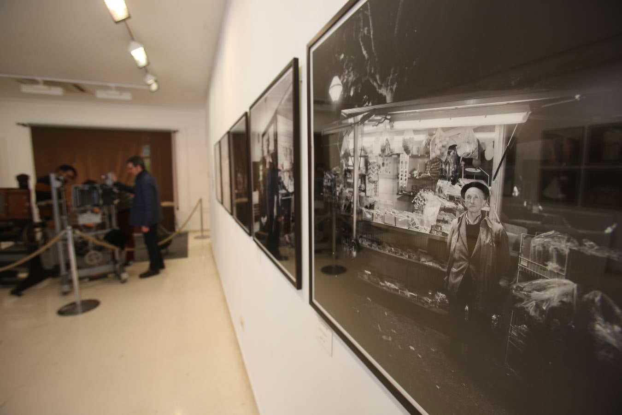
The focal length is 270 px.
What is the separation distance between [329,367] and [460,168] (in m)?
0.84

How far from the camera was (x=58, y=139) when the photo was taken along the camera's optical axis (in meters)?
7.08

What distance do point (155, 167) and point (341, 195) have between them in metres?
8.62

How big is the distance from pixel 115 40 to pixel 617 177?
5236 millimetres

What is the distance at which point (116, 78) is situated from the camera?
538cm

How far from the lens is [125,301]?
157 inches

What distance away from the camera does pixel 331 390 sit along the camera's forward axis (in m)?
0.95

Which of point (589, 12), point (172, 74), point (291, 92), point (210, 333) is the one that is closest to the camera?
point (589, 12)

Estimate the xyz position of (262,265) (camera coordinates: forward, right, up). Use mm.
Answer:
(1812, -323, -384)

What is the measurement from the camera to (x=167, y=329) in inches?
130

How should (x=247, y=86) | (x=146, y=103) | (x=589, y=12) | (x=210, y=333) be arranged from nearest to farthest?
(x=589, y=12) → (x=247, y=86) → (x=210, y=333) → (x=146, y=103)

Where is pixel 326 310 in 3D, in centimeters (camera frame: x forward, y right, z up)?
(92, 5, -34)

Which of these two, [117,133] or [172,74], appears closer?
[172,74]

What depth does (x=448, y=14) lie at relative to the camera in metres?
0.42

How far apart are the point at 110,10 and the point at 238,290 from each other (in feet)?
9.87

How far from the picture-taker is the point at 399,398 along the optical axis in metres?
0.59

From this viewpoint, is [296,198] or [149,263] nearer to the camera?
[296,198]

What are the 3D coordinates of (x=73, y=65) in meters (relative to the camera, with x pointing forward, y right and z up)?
(4.67, -4.06, 2.43)

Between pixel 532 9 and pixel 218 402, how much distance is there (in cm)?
286

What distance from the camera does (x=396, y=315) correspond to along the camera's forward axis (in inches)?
23.0

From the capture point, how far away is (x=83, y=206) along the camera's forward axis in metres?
4.31

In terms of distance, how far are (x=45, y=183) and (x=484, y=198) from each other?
6.61 m

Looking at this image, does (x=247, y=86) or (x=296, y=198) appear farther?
(x=247, y=86)
